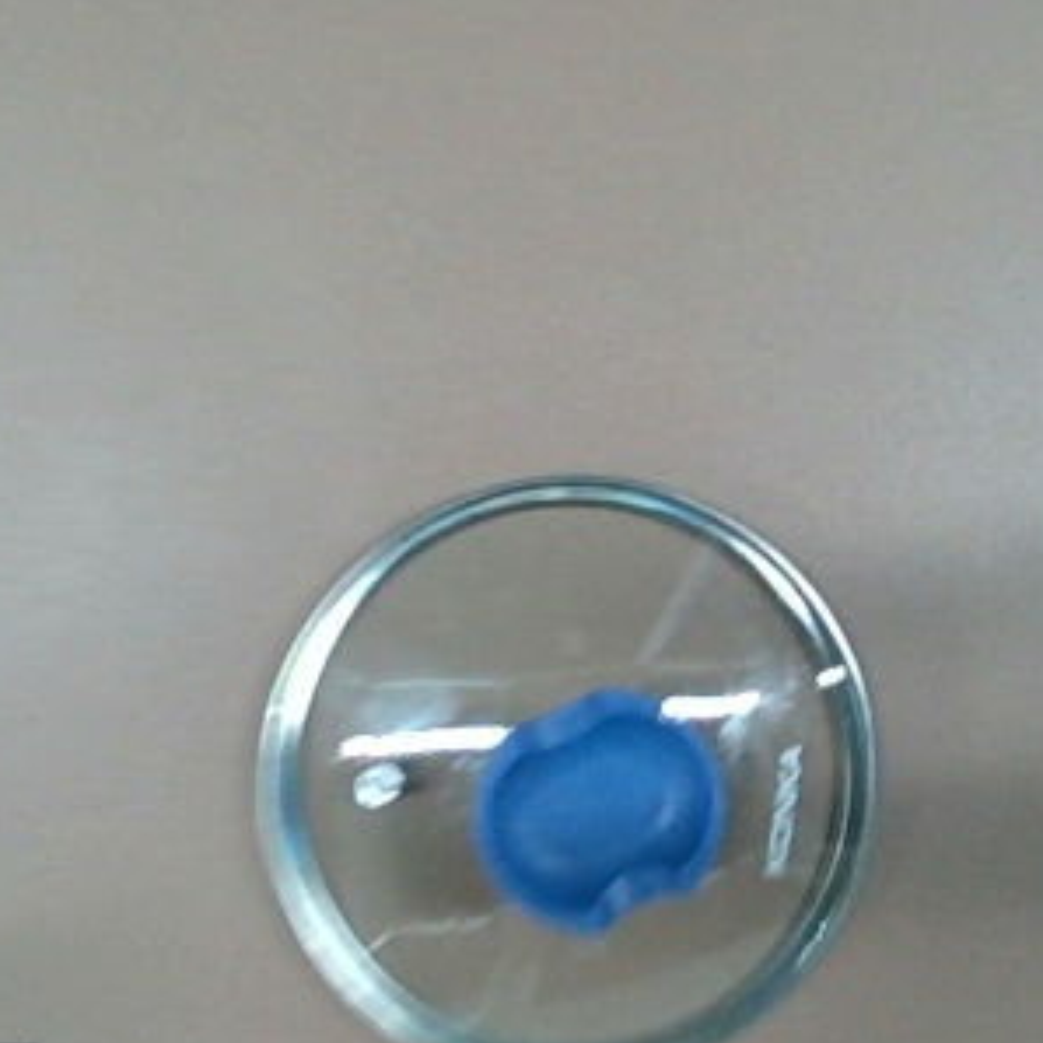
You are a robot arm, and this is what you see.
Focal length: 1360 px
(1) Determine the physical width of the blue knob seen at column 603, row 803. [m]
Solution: about 0.064 meters
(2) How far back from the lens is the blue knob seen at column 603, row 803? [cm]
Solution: about 33.6 centimeters
